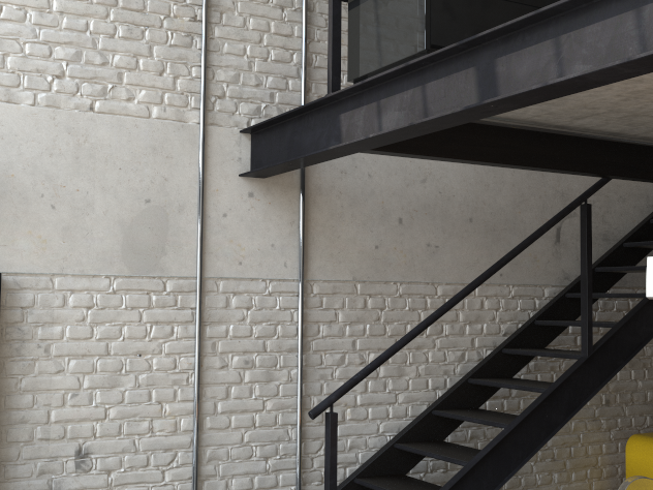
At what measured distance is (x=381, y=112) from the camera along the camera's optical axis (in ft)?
12.0

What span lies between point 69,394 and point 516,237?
2.81 metres

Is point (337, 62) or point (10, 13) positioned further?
point (10, 13)

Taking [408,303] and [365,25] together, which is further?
[408,303]

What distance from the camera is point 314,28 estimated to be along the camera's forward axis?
5.04 metres

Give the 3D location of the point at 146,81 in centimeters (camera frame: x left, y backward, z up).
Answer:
(90, -458, 82)

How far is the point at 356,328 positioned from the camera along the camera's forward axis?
5078 mm

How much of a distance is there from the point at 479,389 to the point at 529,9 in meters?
2.32

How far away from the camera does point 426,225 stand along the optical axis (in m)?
5.33

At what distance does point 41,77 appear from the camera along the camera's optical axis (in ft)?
14.3

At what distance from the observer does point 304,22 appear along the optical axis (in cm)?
497

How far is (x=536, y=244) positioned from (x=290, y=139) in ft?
6.74

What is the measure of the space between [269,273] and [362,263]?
0.57 m

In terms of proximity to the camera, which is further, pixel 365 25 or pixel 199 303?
pixel 199 303

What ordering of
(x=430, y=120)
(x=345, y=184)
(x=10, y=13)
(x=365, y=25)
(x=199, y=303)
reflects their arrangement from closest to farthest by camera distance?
(x=430, y=120), (x=365, y=25), (x=10, y=13), (x=199, y=303), (x=345, y=184)

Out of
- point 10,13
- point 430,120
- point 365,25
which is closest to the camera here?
point 430,120

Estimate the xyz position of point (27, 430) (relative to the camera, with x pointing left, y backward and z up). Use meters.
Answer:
(1.37, -4.24, -0.85)

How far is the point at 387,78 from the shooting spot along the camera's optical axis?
11.7ft

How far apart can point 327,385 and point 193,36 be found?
6.47 ft

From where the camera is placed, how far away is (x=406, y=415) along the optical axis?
5.20 m

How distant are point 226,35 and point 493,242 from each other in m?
2.03

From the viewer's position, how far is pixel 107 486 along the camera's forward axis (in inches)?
173

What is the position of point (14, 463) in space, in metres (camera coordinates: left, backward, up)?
(1.41, -4.21, -0.99)
